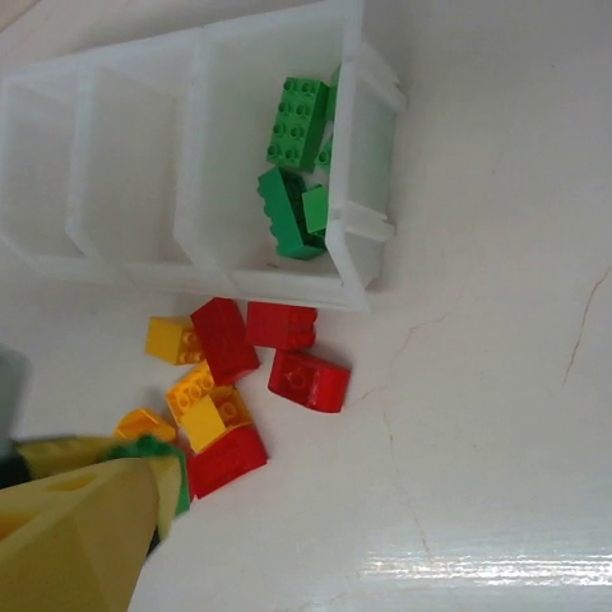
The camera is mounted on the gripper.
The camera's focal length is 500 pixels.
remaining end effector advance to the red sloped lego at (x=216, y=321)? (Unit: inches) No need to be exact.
roughly 11 inches
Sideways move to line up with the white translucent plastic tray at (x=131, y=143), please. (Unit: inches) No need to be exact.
left 8 inches
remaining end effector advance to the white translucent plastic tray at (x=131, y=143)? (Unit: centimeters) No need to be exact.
roughly 36 centimeters
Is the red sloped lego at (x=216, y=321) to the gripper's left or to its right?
left
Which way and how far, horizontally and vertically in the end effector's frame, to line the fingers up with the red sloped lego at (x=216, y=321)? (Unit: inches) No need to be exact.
left 5 inches, down 5 inches
